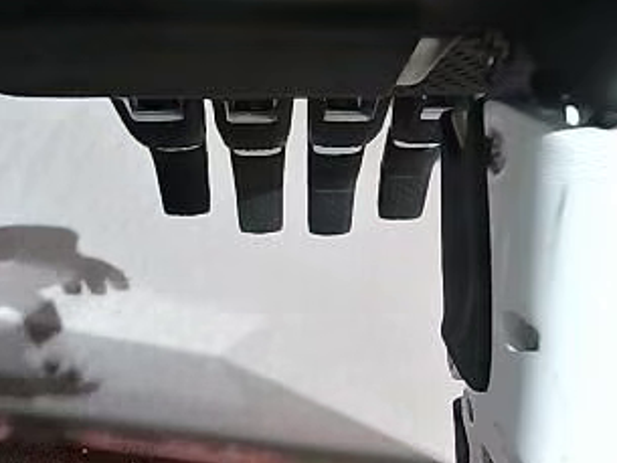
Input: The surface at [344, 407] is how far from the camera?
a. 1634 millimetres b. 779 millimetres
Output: b
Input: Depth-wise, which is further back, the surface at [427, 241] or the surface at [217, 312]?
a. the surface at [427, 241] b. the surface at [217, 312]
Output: a
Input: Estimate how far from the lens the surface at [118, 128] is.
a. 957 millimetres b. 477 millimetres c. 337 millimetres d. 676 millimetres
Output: d
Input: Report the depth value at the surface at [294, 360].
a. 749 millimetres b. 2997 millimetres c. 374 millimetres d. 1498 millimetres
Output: a
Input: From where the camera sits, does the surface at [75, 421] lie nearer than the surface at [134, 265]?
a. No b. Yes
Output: b
